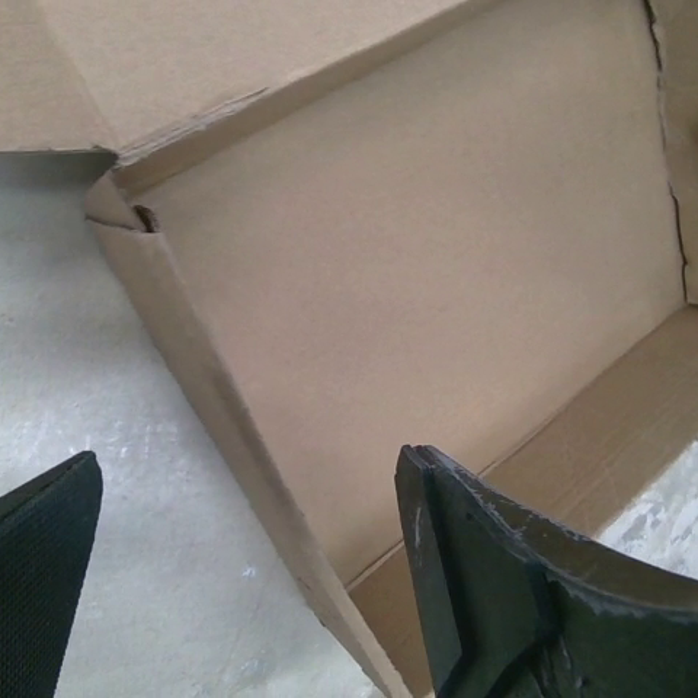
Figure out whether the box at pixel (447,255) lies left or right of the hand. -> right
Would the gripper still be short of the box at pixel (447,255) after advancing 0.3 metres in the direction it points? True or false? -> false
